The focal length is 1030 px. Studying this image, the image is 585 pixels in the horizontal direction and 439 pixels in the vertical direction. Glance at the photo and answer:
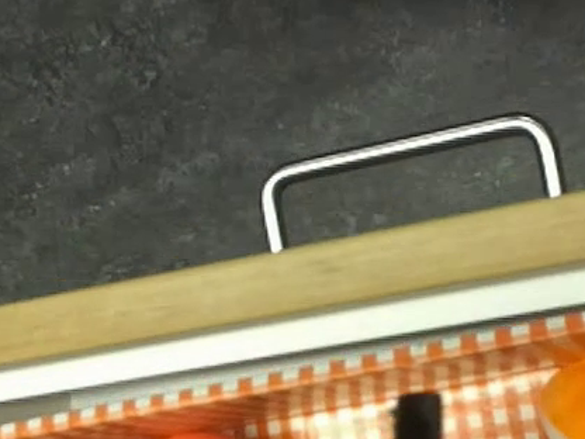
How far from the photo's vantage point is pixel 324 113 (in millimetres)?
1213

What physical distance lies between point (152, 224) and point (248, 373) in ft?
3.197

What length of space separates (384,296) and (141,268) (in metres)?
1.048

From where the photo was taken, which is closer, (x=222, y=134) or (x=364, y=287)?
(x=364, y=287)

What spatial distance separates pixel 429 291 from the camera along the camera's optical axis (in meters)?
0.294

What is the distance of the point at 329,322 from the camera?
12.32 inches

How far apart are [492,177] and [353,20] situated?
24.2 centimetres

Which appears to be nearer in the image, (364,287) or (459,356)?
(364,287)

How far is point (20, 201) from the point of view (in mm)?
1375

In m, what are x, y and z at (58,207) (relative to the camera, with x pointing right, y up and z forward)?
(-0.290, 0.012, 1.355)

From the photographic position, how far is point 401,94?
1.176 metres

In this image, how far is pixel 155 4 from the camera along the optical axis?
1.299m

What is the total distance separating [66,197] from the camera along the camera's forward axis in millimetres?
1350

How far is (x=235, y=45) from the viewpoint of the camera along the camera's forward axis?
4.124ft

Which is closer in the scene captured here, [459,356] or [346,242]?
[346,242]

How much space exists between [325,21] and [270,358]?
91.8 centimetres

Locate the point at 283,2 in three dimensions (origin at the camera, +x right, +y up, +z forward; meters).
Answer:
(-0.007, 0.249, 1.232)
